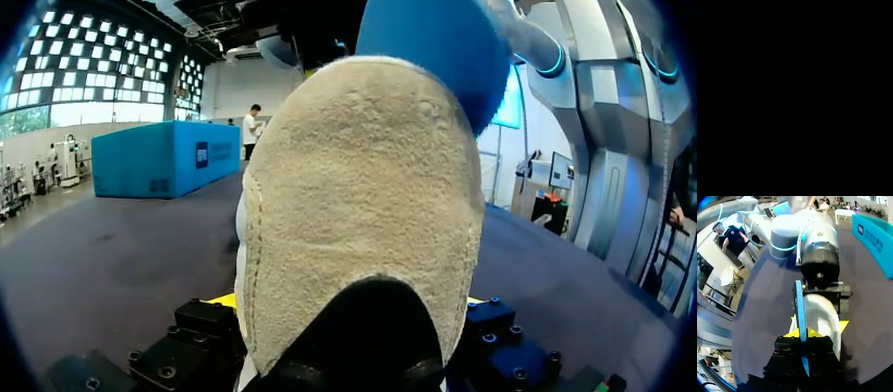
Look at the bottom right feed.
[INFO] the spot at <775, 316> distance to camera: 25.6 centimetres
[INFO] the spot at <759, 332> distance to camera: 24.9 centimetres
[INFO] the spot at <850, 324> distance to camera: 16.7 centimetres
[INFO] the spot at <806, 256> distance to camera: 13.0 centimetres
